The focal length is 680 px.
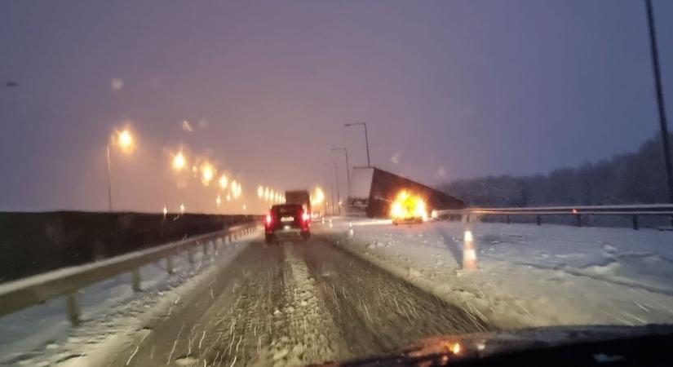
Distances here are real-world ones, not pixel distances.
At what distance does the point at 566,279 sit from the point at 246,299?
5954 millimetres

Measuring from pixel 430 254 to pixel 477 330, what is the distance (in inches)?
455

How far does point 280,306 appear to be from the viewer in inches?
459

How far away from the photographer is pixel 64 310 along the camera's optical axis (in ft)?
40.5

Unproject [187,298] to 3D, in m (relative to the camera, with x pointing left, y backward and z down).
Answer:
(2.98, -13.58, 2.29)

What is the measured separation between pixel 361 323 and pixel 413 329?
3.25 feet

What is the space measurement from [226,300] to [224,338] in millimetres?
3894

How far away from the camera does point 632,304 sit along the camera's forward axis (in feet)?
31.3

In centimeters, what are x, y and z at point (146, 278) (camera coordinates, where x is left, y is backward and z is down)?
(511, -1825, 255)

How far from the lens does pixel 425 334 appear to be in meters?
8.37

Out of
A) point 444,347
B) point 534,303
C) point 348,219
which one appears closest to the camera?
point 444,347

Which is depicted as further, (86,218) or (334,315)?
(86,218)

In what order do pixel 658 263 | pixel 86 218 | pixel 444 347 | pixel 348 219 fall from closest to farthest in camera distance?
1. pixel 444 347
2. pixel 658 263
3. pixel 86 218
4. pixel 348 219

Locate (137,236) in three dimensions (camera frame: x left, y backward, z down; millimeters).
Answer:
(7113, -24266, 1909)

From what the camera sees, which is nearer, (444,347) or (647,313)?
(444,347)

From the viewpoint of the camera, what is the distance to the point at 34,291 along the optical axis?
9.64 metres

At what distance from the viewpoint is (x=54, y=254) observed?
1673cm

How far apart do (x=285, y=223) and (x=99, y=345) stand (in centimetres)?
2455

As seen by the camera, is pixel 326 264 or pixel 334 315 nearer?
pixel 334 315

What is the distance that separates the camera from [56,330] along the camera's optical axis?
10211 millimetres

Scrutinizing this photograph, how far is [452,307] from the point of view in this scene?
1055cm

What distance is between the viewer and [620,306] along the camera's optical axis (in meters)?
9.50

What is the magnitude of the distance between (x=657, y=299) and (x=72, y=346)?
8.19 meters
